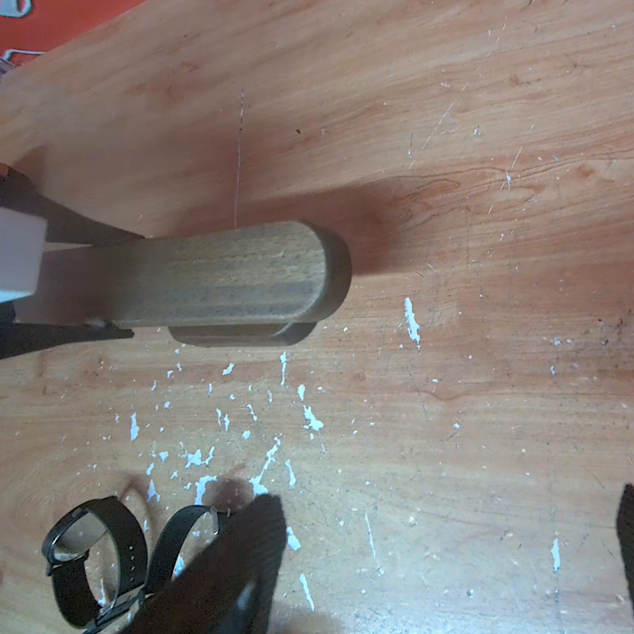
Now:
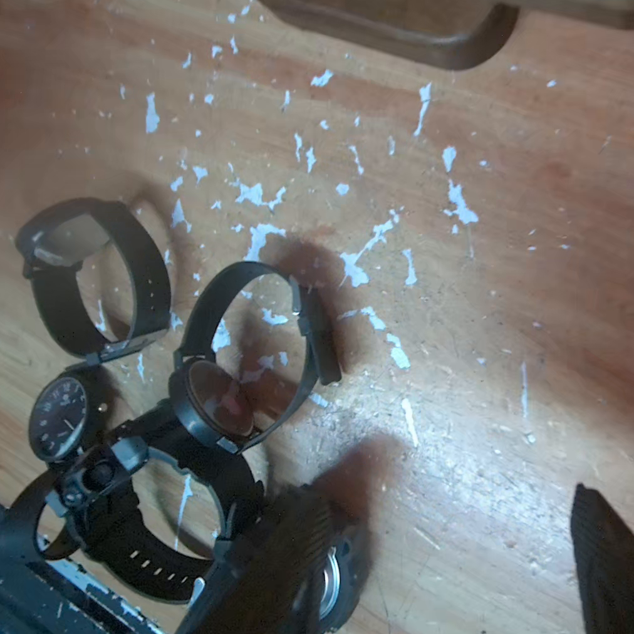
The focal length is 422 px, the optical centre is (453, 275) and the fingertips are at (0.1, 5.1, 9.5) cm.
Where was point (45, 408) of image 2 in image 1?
out of view
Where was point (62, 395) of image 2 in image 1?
out of view
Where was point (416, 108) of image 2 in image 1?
[280, 368]
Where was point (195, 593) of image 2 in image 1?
out of view
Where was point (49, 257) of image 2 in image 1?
[66, 556]
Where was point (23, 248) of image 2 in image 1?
[47, 553]
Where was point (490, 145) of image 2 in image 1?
[321, 375]
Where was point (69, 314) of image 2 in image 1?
[78, 597]
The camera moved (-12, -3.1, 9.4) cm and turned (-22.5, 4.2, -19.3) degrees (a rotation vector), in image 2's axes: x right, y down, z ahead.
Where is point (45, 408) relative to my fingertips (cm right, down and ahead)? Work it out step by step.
Same point in image 1: out of view, so can't triangulate
Depth ≈ 22.1 cm
Right of the camera ≈ -21.4 cm
Down from the camera ≈ 6.6 cm
Offset = (right, down, depth) - fingertips = (-21.4, 6.6, 22.1) - (0.1, 5.1, 9.5) = (-21.5, 1.5, 12.6) cm
If I closed now, would that point be between the fingertips? no
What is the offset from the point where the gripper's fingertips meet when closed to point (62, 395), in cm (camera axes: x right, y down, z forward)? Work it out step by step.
Same point in image 1: out of view, so can't triangulate
Depth ≈ 22.1 cm
Right of the camera ≈ -20.5 cm
Down from the camera ≈ 5.9 cm
Offset = (right, down, depth) - fingertips = (-20.5, 5.9, 22.1) - (0.1, 5.1, 9.5) = (-20.6, 0.8, 12.6) cm
If I closed now, would that point be between the fingertips? no
